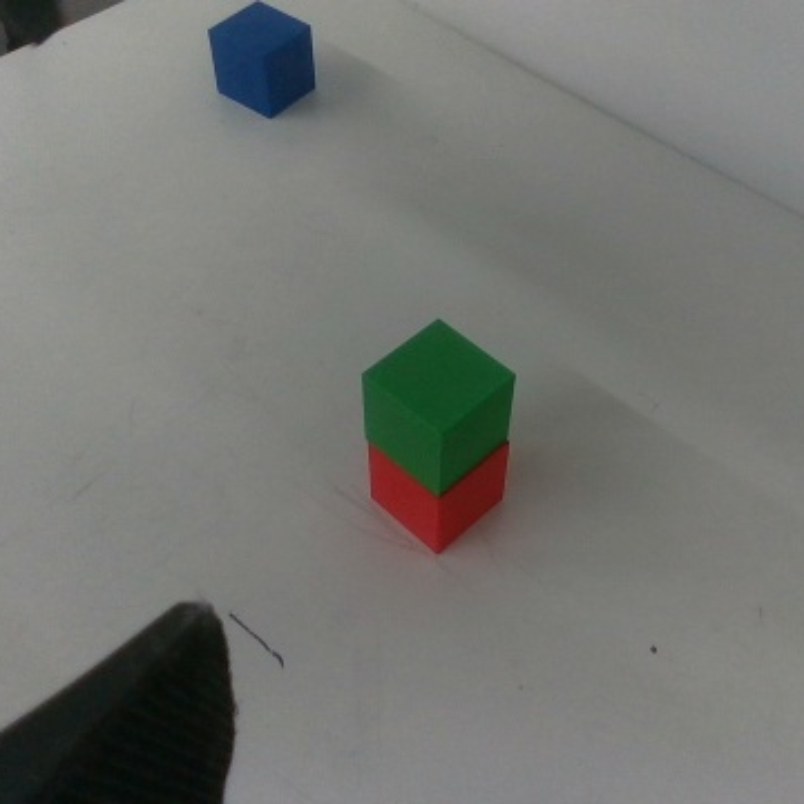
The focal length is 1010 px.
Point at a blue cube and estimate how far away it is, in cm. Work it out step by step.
Position in the image: (260, 56)
Endpoints: (213, 66), (312, 52)
Size in pixels = sqrt((312 - 213)^2 + (66 - 52)^2) = 100 px
Physical size ≈ 7.0 cm
Distance from the camera = focal length * physical size / size in pixels = 1010 * 7.0 / 100 = 70.7 cm
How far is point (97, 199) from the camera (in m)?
0.65
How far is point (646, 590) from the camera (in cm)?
51.3
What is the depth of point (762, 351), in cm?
61.8
